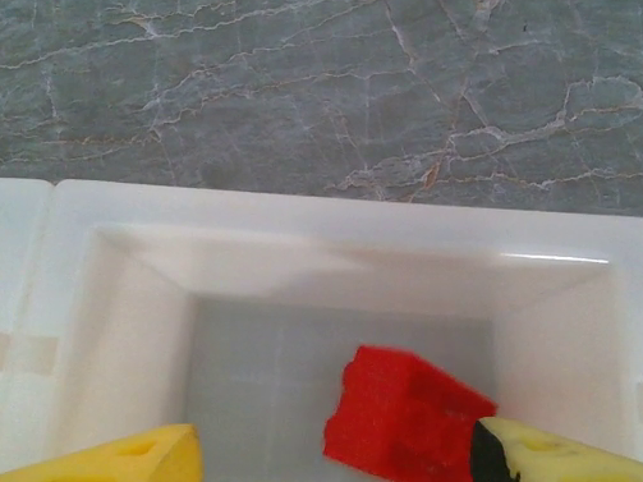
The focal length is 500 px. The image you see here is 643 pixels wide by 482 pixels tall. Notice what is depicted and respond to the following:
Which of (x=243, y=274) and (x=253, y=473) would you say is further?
(x=253, y=473)

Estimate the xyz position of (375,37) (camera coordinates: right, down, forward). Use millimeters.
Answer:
(21, -81, 203)

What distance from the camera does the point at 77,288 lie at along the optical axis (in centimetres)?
9.5

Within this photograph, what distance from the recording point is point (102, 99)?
0.652 feet

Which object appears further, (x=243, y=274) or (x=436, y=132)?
(x=436, y=132)

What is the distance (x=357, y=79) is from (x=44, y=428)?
0.521 ft

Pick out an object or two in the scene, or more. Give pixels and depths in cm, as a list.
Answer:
- red lego [407, 426]: 11.9 cm

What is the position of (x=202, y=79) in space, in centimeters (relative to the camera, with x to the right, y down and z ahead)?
(-4.7, -6.3, 20.0)

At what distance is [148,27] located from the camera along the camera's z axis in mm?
208

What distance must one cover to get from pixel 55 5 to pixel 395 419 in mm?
213

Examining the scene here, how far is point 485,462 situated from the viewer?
8.2 cm

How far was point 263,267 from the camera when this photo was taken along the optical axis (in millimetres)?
116

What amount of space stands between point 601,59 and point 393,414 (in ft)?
0.544

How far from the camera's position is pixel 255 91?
19.8cm

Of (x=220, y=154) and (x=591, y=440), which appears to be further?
(x=220, y=154)

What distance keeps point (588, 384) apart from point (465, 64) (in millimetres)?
138

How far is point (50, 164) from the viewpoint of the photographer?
0.191 m

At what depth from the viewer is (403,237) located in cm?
9.7
